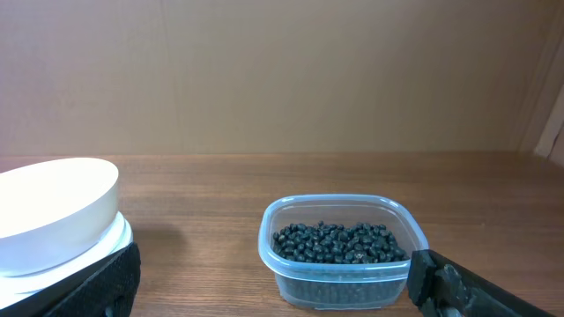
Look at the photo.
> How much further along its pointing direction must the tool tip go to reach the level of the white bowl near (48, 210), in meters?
Approximately 0.236 m.
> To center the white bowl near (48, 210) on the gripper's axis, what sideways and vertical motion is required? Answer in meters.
0.305 m left, 0.147 m down.
